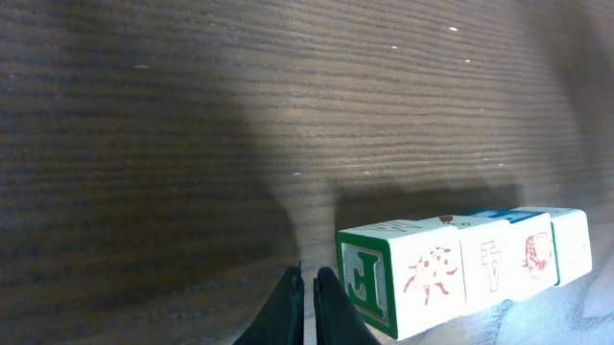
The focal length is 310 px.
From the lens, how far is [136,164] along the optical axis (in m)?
0.09

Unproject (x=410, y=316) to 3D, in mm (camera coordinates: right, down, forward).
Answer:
(30, 43, 92)

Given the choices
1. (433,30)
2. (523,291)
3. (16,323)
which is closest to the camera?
(16,323)

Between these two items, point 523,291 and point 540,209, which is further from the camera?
point 540,209

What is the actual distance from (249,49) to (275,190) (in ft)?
0.16

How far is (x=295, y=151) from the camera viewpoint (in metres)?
0.11

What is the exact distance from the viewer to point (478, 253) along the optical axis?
0.11m

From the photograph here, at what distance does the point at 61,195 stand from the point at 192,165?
0.03 meters

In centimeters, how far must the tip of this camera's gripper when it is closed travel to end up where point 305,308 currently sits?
2.1

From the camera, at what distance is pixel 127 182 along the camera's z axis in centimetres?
8.7

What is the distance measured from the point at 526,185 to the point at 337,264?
5.29 inches

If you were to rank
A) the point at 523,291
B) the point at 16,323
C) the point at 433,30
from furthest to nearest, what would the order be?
the point at 433,30
the point at 523,291
the point at 16,323

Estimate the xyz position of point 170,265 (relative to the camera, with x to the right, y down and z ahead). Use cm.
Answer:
(-4.1, 2.7, 9.1)

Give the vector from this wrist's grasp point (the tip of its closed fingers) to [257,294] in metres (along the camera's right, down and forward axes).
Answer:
(-0.016, 0.006, 0.007)

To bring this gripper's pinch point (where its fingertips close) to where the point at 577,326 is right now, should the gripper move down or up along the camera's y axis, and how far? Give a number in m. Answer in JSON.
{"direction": "down", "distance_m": 0.064}

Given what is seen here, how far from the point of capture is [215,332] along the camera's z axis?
95 millimetres

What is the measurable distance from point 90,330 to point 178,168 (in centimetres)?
4.8

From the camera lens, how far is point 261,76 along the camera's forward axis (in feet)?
0.35

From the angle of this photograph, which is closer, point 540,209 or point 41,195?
point 41,195

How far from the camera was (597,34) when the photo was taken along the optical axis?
0.24m

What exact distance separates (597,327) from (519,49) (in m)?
0.19

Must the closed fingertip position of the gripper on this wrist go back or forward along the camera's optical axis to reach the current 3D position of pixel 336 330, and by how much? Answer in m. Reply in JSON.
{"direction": "back", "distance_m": 0.037}

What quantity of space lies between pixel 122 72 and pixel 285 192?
2.40 inches

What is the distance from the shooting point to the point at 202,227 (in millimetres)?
96

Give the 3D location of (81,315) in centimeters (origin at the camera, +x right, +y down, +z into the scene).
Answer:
(-5.9, 3.7, 8.0)

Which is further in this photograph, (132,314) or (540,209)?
(540,209)

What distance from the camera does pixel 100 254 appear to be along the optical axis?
0.08 metres
